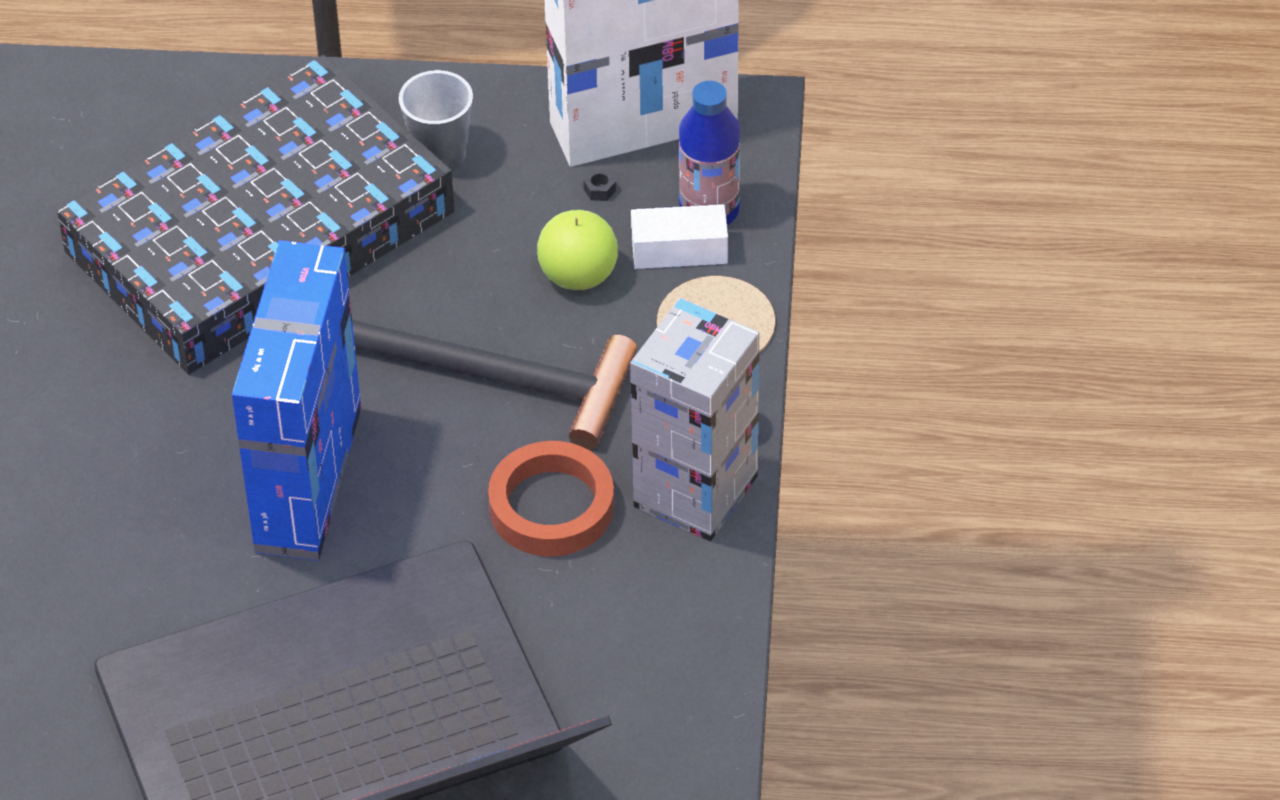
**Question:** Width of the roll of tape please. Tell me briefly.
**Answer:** Probably around 0.10 metres.

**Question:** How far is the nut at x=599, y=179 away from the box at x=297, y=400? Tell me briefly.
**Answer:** Around 0.53 metres.

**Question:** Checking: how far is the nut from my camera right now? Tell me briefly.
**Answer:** Close to 3.63 metres.

